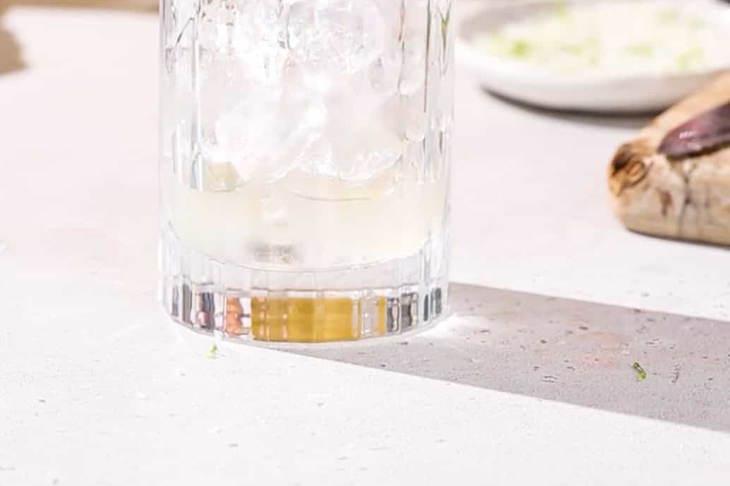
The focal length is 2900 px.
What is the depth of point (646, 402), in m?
0.628
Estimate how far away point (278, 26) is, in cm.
63.8
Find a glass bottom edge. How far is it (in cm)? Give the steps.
Position in the image: (297, 304)
Opposite edges: (161, 298), (445, 304)
Apparent size = sqrt((445 - 161)^2 + (304 - 298)^2) = 284 px
Actual size: about 6.4 cm
Depth = focal length * actual size / apparent size = 2900 * 6.4 / 284 = 65.4 cm
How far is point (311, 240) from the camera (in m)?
0.642
